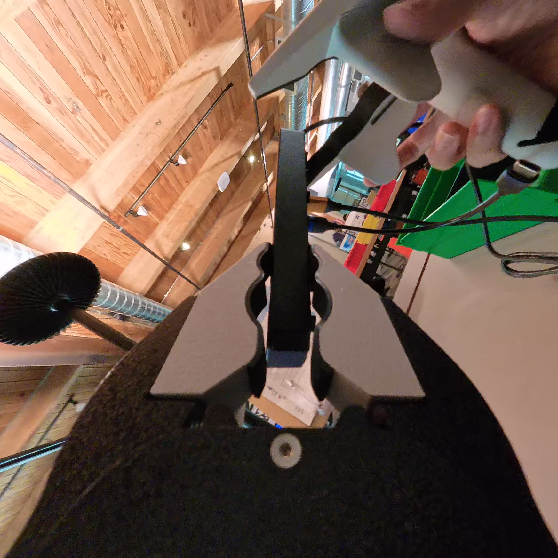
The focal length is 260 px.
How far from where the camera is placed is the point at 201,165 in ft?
13.145

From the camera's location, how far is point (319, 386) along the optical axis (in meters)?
0.078

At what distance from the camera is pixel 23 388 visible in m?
3.026

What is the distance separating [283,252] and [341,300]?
4.8cm

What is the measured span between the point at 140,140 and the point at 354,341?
3230mm

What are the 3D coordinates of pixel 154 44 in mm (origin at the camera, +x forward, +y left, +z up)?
(2535, 1211, 2309)

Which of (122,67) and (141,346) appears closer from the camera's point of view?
(141,346)

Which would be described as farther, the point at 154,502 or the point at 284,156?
the point at 284,156

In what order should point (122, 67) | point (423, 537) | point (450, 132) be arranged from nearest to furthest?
point (423, 537)
point (450, 132)
point (122, 67)

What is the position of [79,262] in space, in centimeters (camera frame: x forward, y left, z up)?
(111.7, 83.6, 7.2)

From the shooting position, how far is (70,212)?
2.395 m

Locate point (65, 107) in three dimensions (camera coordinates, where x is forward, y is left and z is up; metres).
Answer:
(2.147, 1.738, 1.405)

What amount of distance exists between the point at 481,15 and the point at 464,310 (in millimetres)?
353

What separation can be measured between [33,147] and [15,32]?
28.04 inches

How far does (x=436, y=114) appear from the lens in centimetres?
17.1

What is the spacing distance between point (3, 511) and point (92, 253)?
3693mm

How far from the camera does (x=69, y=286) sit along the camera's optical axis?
3.627ft

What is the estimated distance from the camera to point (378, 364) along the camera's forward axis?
0.071m

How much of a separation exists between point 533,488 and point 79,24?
321.9cm

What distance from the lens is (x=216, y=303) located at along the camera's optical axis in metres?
0.094

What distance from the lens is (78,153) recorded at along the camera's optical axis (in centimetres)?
239.0

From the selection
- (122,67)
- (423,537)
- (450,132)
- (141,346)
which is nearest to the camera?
(423,537)
